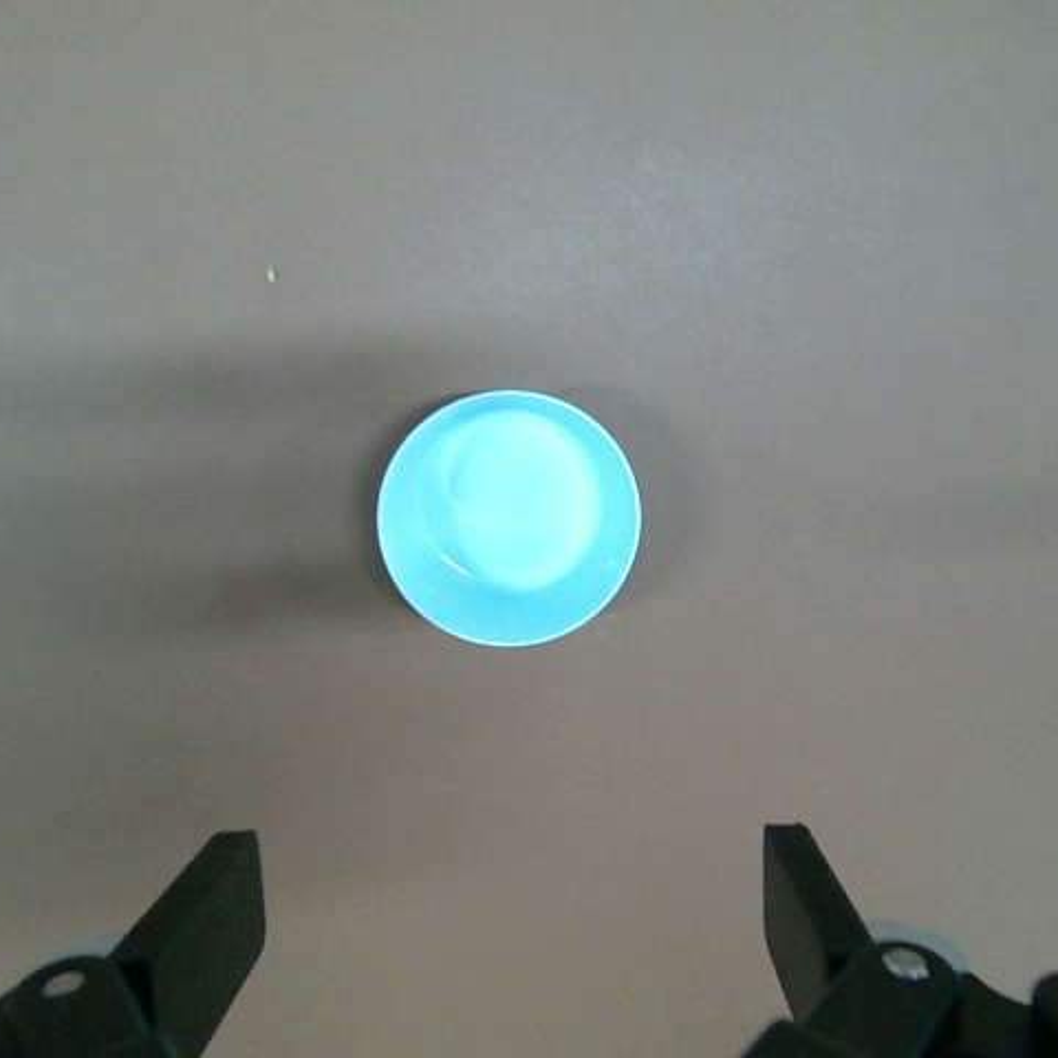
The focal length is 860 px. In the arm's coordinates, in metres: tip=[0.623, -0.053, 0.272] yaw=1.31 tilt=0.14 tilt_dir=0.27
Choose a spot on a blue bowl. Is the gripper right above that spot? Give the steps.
Blue bowl: pixel (508, 497)
Going straight down, the gripper lands at: (501, 523)
Gap right in the image ≈ 0.004 m
Gap up in the image ≈ 0.013 m
Image right, in the arm's axes = (cos(yaw), sin(yaw)) = (cos(1.31), sin(1.31)) = (0.258, 0.966)
Image up, in the arm's axes = (-sin(yaw), cos(yaw)) = (-0.966, 0.258)
Move = gap right * image right + gap up * image up = 0.004 * (0.258, 0.966) + 0.013 * (-0.966, 0.258) = (-0.012, 0.007) m
Target = tip + move = (0.623, -0.053) + (-0.012, 0.007) = (0.611, -0.046) m
Length of the move = sqrt((-0.012)^2 + 0.007^2) = 0.014 m
Lined up (within 0.02 m)? 0.014 < 0.02, so yes
